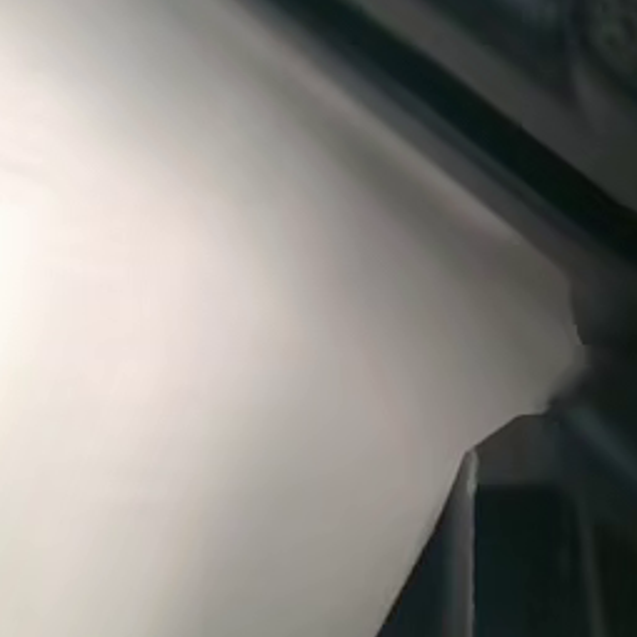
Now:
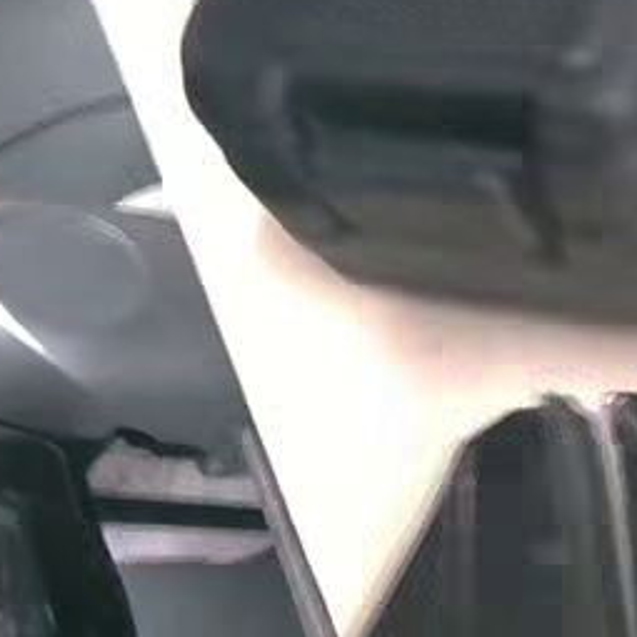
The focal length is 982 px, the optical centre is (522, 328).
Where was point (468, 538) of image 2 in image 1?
on the gripper
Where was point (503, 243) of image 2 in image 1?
moved
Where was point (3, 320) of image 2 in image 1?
out of view
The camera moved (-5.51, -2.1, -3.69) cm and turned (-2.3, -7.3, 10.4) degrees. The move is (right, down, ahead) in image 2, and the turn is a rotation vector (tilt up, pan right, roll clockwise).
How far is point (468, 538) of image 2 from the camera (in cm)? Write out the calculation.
Same point in image 1: it moves with the camera, so can't triangulate
Estimated depth ≈ 7.1 cm
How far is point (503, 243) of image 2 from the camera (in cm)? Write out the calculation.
Same point in image 1: it moved, so can't triangulate
Estimated depth ≈ 12.7 cm
